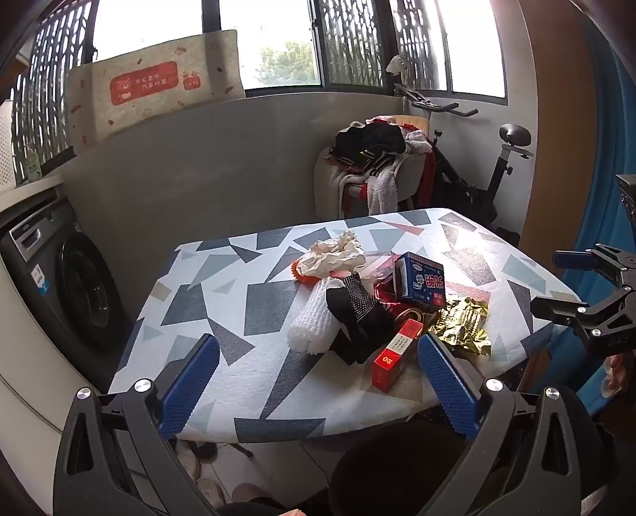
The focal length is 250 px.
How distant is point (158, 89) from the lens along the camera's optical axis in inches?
31.82

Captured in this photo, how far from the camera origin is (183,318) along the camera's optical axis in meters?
0.437

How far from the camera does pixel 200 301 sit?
1.583ft

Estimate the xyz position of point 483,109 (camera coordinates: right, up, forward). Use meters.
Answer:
(1.107, 1.023, 1.089)

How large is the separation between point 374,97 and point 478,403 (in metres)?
1.903

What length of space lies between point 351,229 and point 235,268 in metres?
0.336

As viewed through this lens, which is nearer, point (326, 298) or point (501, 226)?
point (326, 298)

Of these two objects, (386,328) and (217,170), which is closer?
(386,328)

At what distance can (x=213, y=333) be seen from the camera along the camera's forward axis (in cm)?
40.3

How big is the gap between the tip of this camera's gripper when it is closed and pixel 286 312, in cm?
31.3

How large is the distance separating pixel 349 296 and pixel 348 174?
1090mm

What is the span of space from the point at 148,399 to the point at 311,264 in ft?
1.279

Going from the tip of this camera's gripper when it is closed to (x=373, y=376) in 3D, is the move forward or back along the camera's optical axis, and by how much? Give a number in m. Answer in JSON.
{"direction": "forward", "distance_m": 0.152}

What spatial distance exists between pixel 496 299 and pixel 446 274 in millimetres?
124

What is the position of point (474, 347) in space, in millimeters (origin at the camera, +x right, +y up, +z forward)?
(226, -119, 282)

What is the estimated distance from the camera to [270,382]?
0.314m

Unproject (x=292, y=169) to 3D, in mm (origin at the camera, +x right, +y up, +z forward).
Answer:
(-135, 552, 1353)

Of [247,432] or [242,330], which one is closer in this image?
[247,432]

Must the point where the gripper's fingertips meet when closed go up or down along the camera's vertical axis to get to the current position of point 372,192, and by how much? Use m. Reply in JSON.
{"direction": "up", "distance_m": 0.381}

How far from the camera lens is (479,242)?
0.553 m

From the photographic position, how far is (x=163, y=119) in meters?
0.831

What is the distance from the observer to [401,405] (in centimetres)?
26.5

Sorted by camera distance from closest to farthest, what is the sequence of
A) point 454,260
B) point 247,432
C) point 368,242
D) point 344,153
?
point 247,432
point 454,260
point 368,242
point 344,153

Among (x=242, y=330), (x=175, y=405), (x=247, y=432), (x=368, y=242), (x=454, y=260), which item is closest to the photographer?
(x=175, y=405)

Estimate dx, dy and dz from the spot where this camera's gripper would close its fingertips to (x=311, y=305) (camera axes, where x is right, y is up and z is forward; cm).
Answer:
(-0.7, -2.3, 20.5)

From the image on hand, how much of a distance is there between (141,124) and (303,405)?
133.0 centimetres

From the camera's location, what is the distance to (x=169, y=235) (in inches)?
42.78
